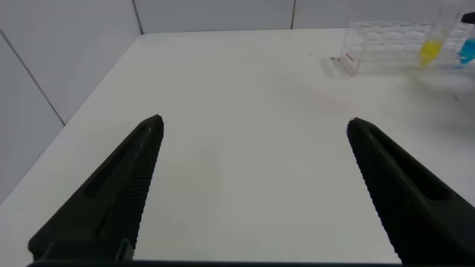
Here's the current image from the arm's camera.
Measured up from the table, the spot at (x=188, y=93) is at zero centimetres.
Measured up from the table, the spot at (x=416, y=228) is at sixteen centimetres.
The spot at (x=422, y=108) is zero centimetres above the table.
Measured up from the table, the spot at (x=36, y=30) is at twelve centimetres.
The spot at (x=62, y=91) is four centimetres above the table.
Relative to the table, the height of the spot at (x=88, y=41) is seven centimetres.
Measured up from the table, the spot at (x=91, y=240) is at seventeen centimetres.
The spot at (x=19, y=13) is fourteen centimetres above the table.
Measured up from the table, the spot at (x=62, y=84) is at five centimetres.
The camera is twenty-three centimetres above the table.
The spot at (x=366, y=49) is three centimetres above the table.
